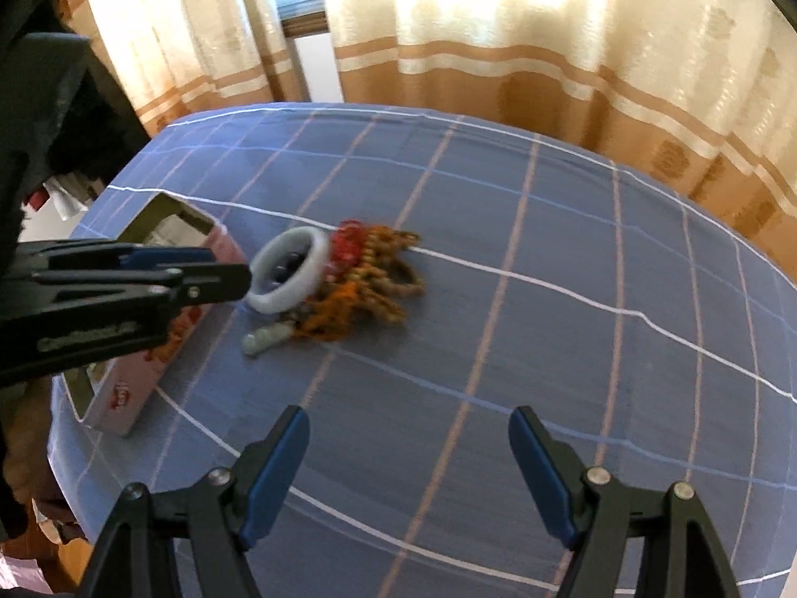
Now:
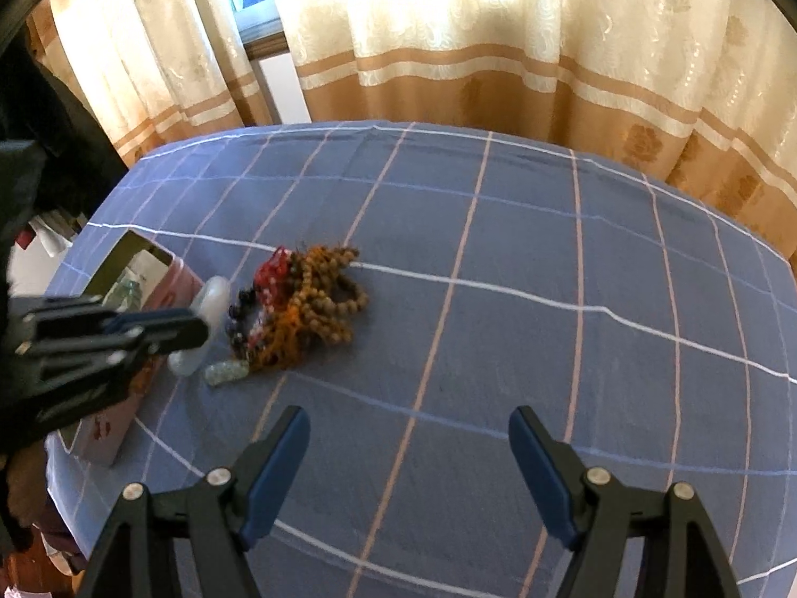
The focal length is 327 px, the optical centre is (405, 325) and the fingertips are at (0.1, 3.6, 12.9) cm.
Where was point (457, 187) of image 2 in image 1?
[506, 183]
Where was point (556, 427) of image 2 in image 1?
[594, 421]
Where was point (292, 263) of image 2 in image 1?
[351, 239]
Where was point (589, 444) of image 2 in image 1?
[624, 438]
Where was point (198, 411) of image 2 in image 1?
[233, 382]
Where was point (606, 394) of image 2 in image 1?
[639, 394]
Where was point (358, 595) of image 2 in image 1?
[400, 580]
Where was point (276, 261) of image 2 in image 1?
[336, 235]
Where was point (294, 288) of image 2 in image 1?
[352, 264]
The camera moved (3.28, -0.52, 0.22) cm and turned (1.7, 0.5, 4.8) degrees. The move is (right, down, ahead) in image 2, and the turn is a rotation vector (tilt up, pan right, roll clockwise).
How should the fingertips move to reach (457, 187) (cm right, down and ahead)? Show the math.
Same point in image 1: (506, 183)
Lens distortion: too large to triangulate
Depth ≈ 26.2 cm
Right of the camera ≈ 4.5 cm
Down from the camera ≈ -11.9 cm
Offset = (right, down, depth) - fingertips = (4.5, -11.9, 26.2) - (0.1, 3.6, 12.9) = (4.4, -15.5, 13.3) cm
Between the fingers? no
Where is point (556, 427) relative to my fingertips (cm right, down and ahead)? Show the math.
Same point in image 1: (594, 421)
Lens distortion: too large to triangulate
Depth ≈ 16.5 cm
Right of the camera ≈ 8.6 cm
Down from the camera ≈ 5.8 cm
Offset = (right, down, depth) - fingertips = (8.6, 5.8, 16.5) - (0.1, 3.6, 12.9) = (8.5, 2.2, 3.6) cm
Between the fingers? no
